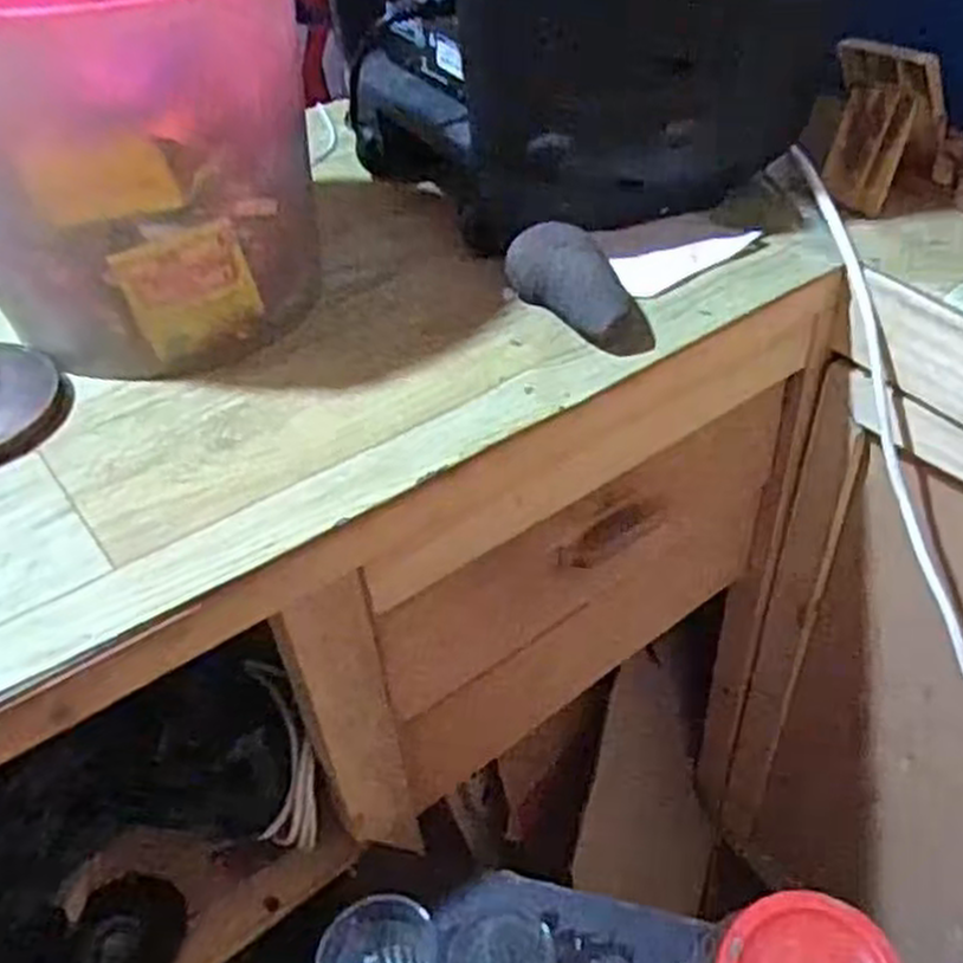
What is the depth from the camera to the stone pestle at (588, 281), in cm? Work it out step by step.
Opposite edges: (530, 227), (625, 356)
Actual size across the line of sight ≈ 11.5 cm
Apparent size = √((625 − 530)² + (356 − 227)²) = 160 px
Focal length ≈ 930 px
Depth = focal length × actual size / apparent size = 930 × 11.5 / 160 = 66.8 cm
